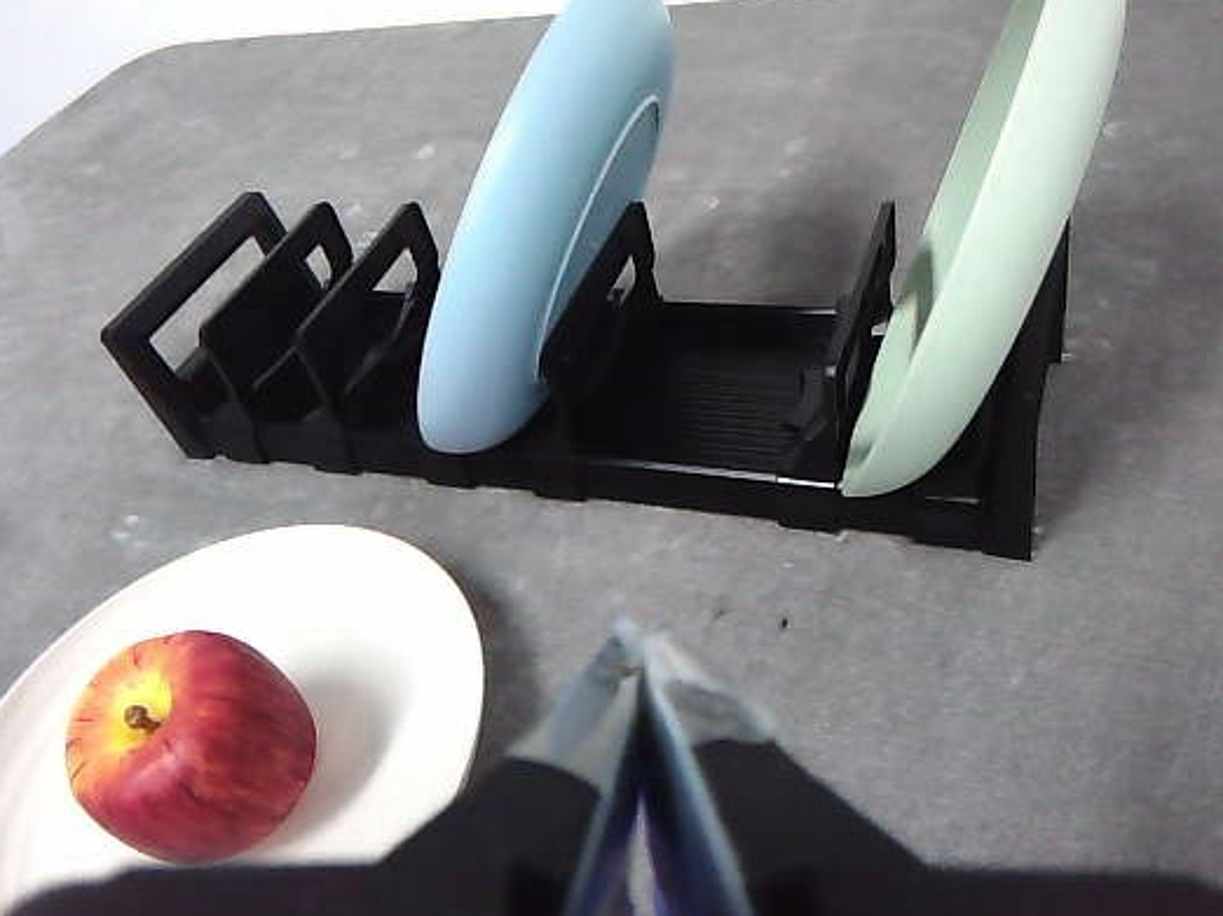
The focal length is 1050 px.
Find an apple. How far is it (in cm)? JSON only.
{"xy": [190, 746], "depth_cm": 31.7}
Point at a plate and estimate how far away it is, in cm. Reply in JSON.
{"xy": [570, 153], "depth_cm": 33.0}
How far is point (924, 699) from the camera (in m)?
0.345
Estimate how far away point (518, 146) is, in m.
0.317
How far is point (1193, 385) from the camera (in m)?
0.412
